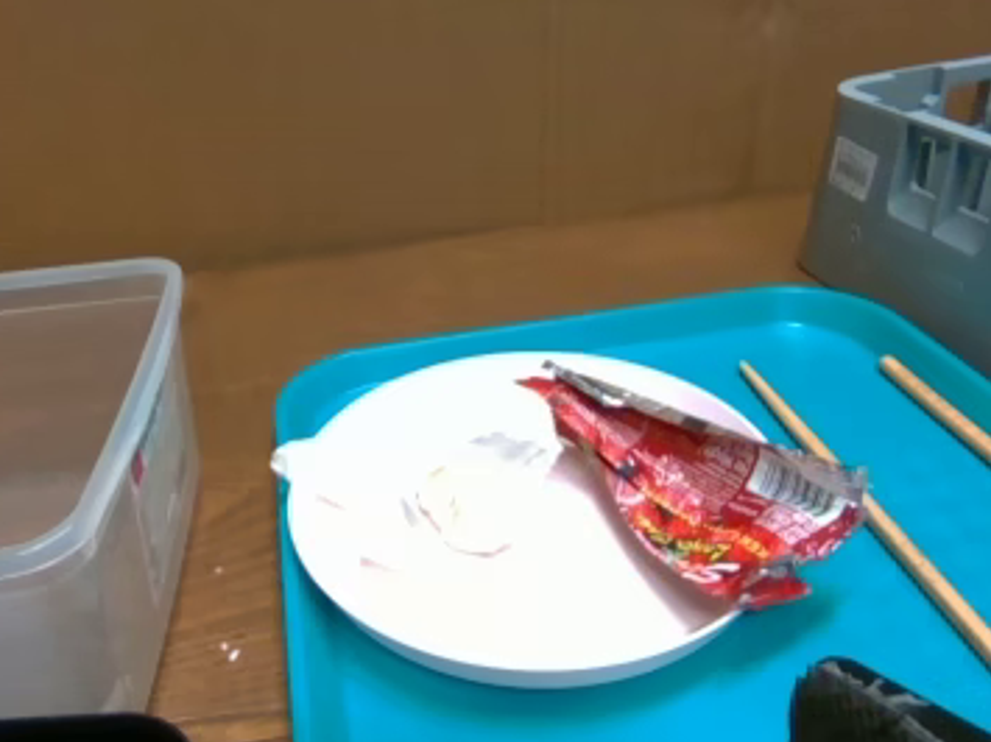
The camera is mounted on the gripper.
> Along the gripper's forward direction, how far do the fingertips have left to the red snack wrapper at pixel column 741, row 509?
7.3 inches
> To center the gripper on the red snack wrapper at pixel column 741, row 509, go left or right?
right
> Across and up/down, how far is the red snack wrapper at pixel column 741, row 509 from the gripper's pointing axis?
5.1 inches right, 4.2 inches down
